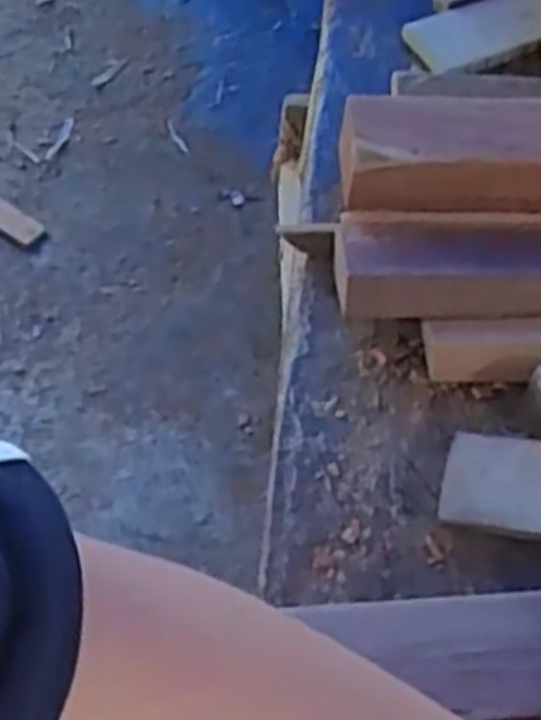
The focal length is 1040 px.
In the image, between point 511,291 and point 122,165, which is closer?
point 511,291

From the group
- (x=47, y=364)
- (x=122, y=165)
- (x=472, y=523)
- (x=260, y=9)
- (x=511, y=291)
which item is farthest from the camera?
(x=260, y=9)

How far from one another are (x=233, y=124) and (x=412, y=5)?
97.4 cm

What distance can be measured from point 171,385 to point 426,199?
2.619ft

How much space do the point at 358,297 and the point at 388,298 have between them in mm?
16

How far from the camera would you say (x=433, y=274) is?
1.721ft

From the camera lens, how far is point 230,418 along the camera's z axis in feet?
4.252

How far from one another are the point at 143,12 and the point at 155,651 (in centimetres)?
165.9

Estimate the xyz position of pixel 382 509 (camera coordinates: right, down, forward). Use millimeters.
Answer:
(52, 69, 488)

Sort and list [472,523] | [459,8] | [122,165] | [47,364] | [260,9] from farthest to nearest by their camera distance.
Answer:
[260,9]
[122,165]
[47,364]
[459,8]
[472,523]

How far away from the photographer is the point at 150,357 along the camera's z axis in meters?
1.352

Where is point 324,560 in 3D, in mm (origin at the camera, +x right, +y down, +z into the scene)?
(24, 90, 473)

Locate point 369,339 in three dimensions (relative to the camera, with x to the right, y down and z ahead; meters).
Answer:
(0.051, -0.011, 0.542)

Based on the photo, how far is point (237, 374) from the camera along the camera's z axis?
1.321m

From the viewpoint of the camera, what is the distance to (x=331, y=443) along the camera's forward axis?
19.94 inches

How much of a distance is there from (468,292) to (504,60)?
0.211m

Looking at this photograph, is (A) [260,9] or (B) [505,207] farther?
(A) [260,9]

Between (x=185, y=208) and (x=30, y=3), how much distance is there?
21.20 inches

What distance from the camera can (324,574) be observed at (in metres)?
0.470

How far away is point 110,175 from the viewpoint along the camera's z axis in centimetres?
152.9

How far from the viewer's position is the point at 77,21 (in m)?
1.738

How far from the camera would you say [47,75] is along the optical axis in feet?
5.384

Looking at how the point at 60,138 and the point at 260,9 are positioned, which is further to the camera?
the point at 260,9
